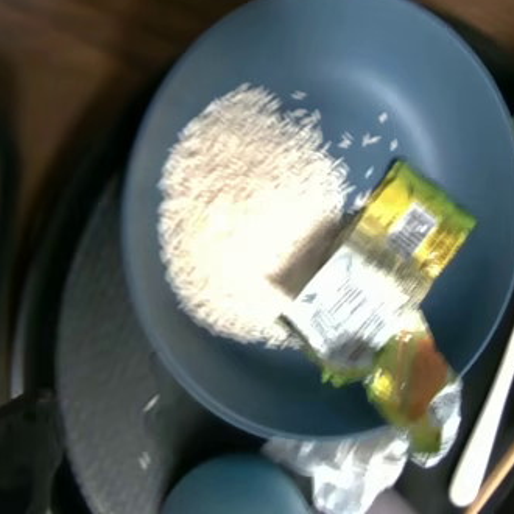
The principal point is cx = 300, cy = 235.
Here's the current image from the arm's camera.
1. Find x, y, z, in centimetres, such that the rice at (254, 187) is at the fingertip point plus (x, y, z) along the camera axes x forward, y right, z up.
[14.9, -2.1, 5.6]
